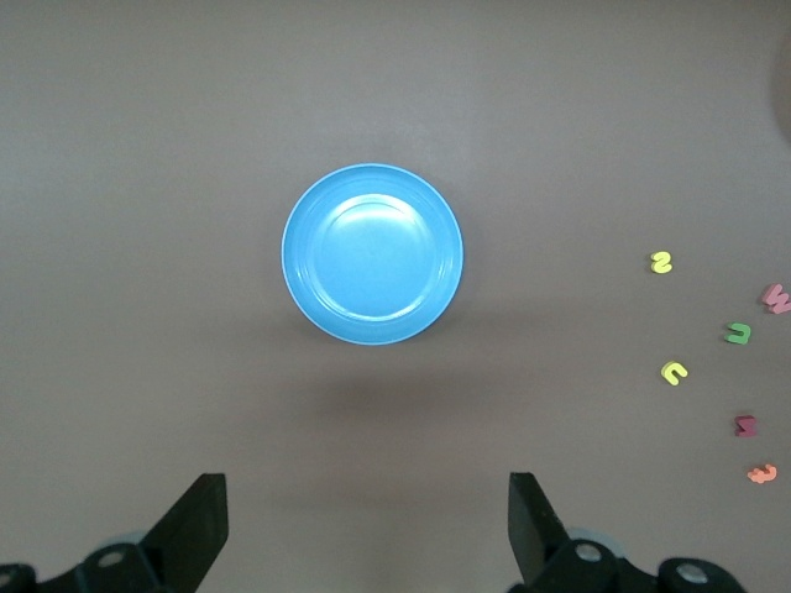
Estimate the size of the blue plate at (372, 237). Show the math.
Actual size ≈ 19.6 cm
Opposite edges: (372, 163), (372, 344)
Size in pixels = 344 - 163 = 181 px
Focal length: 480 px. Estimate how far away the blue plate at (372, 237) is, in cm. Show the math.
Distance = focal length · actual size / size in pixels = 480 · 19.6 / 181 = 52.0 cm
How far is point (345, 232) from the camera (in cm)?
53.3
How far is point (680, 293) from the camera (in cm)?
55.3
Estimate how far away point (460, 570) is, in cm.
60.9
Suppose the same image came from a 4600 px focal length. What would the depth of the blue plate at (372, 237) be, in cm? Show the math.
Distance = focal length · actual size / size in pixels = 4600 · 19.6 / 181 = 498.1 cm
